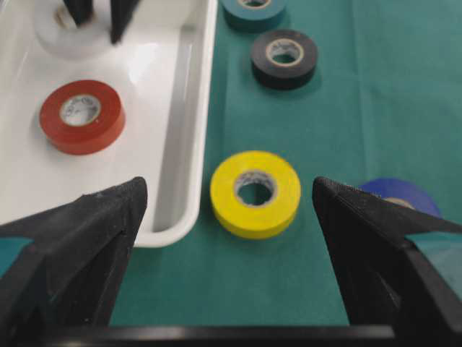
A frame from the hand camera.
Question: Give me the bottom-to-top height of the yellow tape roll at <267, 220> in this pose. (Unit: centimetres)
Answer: Approx. 1.8 cm.

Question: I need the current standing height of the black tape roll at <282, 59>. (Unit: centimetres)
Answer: Approx. 1.8 cm.

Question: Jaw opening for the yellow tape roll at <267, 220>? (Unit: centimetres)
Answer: Approx. 7.3 cm.

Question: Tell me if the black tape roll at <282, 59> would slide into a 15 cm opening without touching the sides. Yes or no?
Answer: Yes.

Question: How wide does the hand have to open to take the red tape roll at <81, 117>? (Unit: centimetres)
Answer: Approx. 7.3 cm.

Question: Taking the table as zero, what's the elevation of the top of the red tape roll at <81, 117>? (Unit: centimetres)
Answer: Approx. 2.5 cm.

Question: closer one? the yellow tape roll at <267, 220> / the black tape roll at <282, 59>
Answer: The yellow tape roll.

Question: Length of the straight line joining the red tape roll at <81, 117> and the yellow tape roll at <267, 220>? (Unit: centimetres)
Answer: Approx. 20.5 cm.

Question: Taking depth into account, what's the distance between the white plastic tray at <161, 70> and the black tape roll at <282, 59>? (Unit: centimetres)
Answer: Approx. 12.6 cm.

